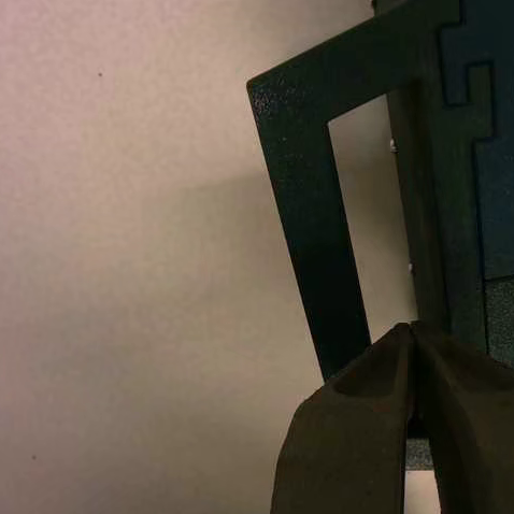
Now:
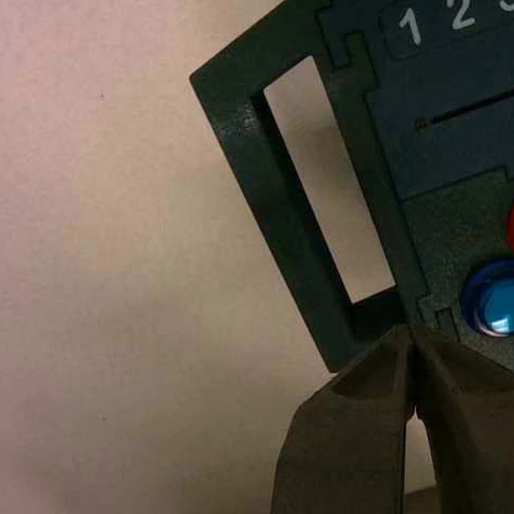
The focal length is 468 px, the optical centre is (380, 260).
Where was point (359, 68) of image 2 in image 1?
[476, 110]
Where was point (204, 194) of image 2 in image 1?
[207, 209]
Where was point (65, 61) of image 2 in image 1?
[59, 23]
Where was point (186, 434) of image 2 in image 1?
[134, 481]
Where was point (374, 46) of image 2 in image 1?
[502, 86]
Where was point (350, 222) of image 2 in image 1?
[372, 265]
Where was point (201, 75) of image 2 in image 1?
[265, 81]
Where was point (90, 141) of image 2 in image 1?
[76, 125]
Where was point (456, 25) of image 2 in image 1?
out of view
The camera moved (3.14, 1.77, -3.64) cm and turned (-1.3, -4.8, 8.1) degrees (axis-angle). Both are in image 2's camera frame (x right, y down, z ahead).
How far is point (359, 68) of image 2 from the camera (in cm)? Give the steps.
Match in image 1: (476, 110)
Lens distortion: small
With the camera's turn undone = (476, 110) rotated by (1.3, 4.8, -8.1) degrees = (495, 80)
Disparity in x = 495 − 359 = 136 px
Pixels from centre = 495 − 380 = 115 px
Depth = (focal length × move right − pixels from centre × move ahead) / disparity = (468 × 3.14 − 115 × (-3.64)) / 136 = (1469.52 − (-418.6)) / 136 = 1888.12 / 136 = 13.9 cm
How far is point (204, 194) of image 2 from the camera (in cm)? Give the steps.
Match in image 1: (207, 209)
Lens distortion: small
With the camera's turn undone = (207, 209) rotated by (1.3, 4.8, -8.1) degrees = (244, 221)
Disparity in x = 244 − 204 = 40 px
Pixels from centre = 244 − 380 = -136 px
Depth = (focal length × move right − pixels from centre × move ahead) / disparity = (468 × 3.14 − (-136) × (-3.64)) / 40 = (1469.52 − 495.04) / 40 = 974.48 / 40 = 24.4 cm
